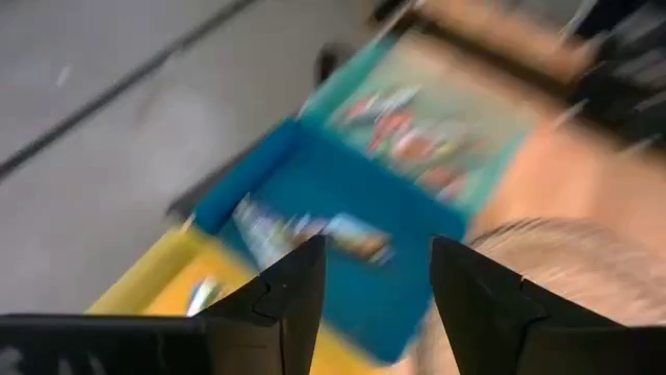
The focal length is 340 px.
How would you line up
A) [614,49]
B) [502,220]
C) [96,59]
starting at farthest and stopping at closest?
[96,59]
[614,49]
[502,220]

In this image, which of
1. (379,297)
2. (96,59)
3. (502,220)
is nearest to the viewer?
(379,297)

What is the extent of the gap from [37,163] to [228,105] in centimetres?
79.6

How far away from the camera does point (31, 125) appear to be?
1442 mm

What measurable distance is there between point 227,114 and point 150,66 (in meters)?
0.513

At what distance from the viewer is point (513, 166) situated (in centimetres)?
48.4

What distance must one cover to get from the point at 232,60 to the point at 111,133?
2.182 feet

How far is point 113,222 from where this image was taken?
126.3cm

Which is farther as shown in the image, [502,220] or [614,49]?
[614,49]

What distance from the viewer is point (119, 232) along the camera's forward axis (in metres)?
1.247

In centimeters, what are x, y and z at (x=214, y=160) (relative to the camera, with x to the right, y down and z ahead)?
(-51.3, -12.8, 142.4)

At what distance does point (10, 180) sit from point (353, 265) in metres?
1.594

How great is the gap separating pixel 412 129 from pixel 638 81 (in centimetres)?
35.6

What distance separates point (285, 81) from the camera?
65.81 inches

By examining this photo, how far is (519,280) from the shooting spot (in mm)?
71

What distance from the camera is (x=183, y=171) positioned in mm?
1391

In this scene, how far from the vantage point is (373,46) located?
0.495 m

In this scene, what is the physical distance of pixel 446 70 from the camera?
0.563 metres

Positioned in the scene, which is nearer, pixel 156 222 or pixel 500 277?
pixel 500 277

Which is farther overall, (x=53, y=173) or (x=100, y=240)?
(x=53, y=173)

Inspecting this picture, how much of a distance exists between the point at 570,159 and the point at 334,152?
35.5 centimetres

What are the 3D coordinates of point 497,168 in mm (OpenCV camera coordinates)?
(217, -31, 449)

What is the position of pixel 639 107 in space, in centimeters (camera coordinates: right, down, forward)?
(45.6, -12.5, 50.1)
